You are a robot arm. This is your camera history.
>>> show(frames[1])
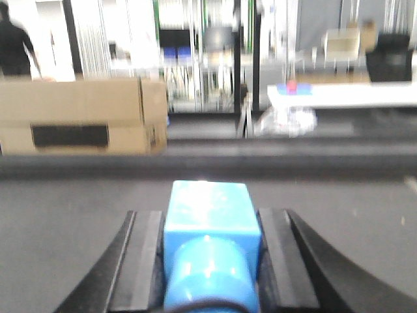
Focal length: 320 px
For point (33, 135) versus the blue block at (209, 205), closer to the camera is the blue block at (209, 205).
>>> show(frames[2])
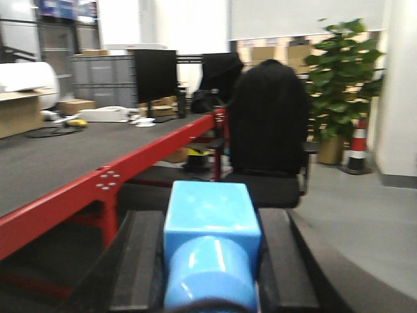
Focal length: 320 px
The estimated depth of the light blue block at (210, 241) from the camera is 91 mm.
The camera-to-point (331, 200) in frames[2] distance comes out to 2576 mm.
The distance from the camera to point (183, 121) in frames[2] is 1980 mm.
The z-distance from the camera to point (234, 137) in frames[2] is 2098 mm.
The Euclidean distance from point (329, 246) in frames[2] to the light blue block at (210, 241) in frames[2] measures 33 mm.
